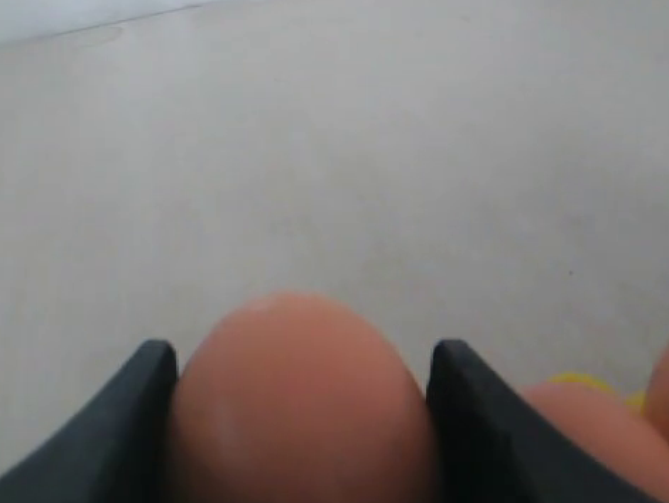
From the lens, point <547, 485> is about 8 cm away.
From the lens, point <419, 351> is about 24 cm away.
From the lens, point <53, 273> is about 31 cm away.
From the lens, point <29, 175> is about 39 cm away.
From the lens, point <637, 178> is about 32 cm away.
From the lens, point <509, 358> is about 24 cm away.
